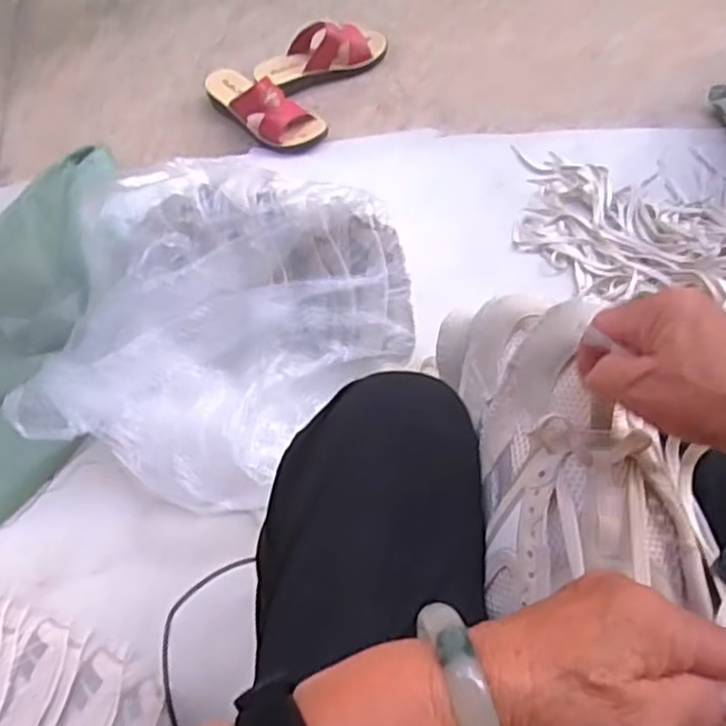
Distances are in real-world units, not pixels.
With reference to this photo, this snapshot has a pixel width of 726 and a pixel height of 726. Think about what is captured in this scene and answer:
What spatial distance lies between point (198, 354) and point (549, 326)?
51.8 centimetres

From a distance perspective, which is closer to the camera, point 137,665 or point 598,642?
point 598,642

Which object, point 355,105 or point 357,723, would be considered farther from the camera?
point 355,105

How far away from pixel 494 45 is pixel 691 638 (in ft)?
3.83

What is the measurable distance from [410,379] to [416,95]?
84.7 cm

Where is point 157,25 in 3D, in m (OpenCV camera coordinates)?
(-0.383, -0.627, 1.305)

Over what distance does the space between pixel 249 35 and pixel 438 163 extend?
19.47 inches

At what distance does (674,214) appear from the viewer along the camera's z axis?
0.99 m

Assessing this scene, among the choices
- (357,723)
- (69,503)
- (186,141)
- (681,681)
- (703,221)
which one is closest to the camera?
(357,723)

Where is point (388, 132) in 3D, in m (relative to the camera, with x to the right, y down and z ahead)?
(0.041, -0.371, 1.129)

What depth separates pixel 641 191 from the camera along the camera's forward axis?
102.7 cm

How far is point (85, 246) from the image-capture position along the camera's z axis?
2.834 ft

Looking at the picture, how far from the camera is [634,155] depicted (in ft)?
3.50

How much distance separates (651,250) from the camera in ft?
3.15

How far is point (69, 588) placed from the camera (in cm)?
81.9

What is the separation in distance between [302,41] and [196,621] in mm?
954

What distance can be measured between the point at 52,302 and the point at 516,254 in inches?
24.66

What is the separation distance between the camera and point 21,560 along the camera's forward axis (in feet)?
2.72

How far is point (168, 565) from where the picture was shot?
0.83 meters

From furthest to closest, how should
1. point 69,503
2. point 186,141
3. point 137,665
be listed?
1. point 186,141
2. point 69,503
3. point 137,665

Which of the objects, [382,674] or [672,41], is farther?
[672,41]

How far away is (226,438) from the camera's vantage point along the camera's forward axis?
0.73 metres

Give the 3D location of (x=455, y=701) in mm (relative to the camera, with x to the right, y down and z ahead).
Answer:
(30, 112, 232)
